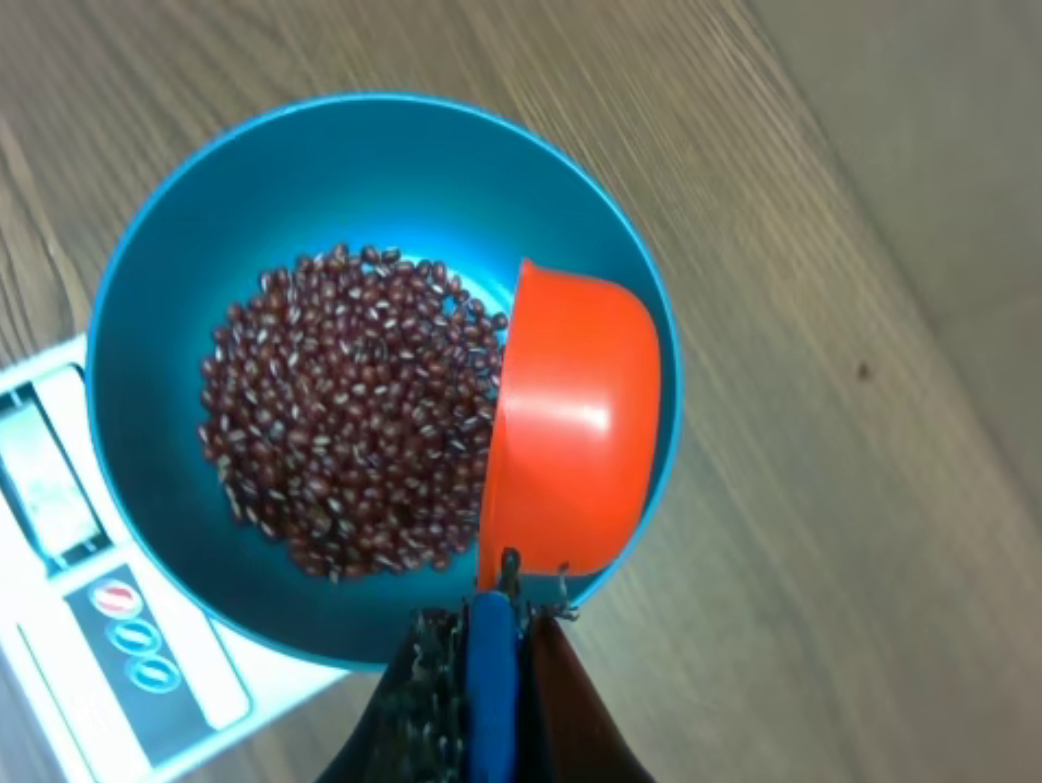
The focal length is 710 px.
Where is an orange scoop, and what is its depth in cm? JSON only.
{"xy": [580, 378], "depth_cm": 12.2}
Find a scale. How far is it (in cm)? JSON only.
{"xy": [149, 683], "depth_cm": 24.2}
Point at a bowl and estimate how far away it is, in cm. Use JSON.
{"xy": [386, 171], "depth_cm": 24.0}
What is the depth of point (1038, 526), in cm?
36.9
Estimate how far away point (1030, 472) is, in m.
0.367
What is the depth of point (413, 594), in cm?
23.7
